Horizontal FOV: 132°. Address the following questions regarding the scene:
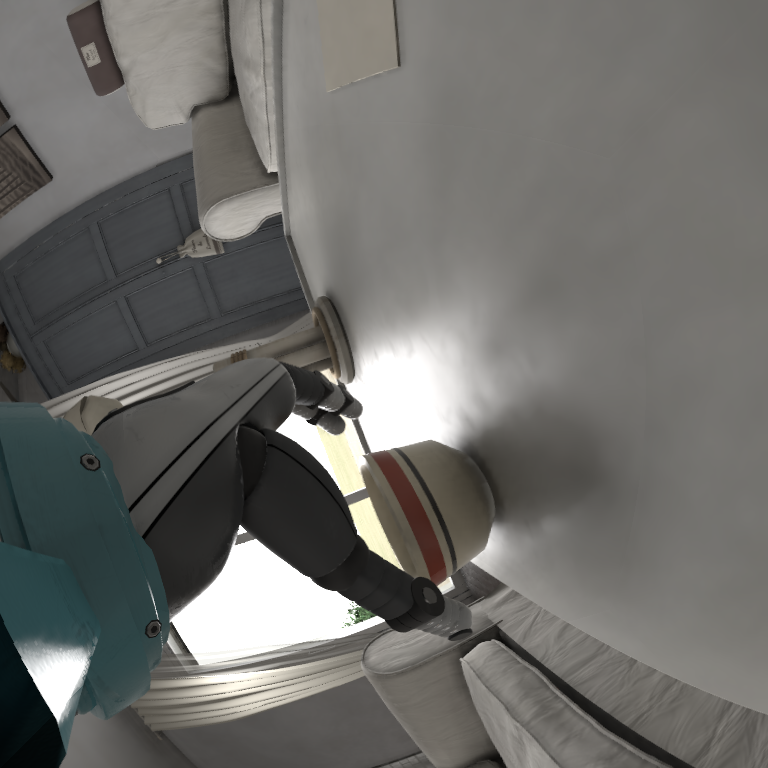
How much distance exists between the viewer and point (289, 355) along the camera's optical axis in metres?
0.438

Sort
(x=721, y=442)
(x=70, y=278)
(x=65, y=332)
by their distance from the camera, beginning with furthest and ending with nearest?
(x=65, y=332) → (x=70, y=278) → (x=721, y=442)

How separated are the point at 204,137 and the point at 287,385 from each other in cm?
125.2

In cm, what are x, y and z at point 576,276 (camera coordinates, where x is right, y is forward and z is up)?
(5.4, 7.9, 3.0)

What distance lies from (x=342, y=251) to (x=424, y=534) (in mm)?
256

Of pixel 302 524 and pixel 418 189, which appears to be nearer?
pixel 302 524

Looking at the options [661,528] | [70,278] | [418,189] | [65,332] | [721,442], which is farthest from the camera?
[65,332]

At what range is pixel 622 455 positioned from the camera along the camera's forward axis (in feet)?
0.267

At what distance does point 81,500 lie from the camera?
0.032 metres

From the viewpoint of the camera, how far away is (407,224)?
0.161 meters

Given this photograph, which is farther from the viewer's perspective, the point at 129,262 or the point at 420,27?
the point at 129,262

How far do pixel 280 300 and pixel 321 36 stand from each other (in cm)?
189.2

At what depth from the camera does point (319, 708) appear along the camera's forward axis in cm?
151.2

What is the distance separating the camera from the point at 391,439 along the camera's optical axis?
381 mm

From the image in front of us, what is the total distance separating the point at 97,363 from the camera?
1.575 meters

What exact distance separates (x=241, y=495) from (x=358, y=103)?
0.689ft

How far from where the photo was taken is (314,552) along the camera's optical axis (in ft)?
0.274

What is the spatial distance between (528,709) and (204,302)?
2175 mm

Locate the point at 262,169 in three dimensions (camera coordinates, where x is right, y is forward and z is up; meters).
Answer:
(-0.366, 0.815, 0.646)

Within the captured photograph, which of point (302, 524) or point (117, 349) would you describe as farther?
point (117, 349)

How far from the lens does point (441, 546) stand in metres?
0.149

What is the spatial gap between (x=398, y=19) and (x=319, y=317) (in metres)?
0.362

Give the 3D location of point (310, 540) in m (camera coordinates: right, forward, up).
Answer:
(-0.020, 0.082, -0.042)
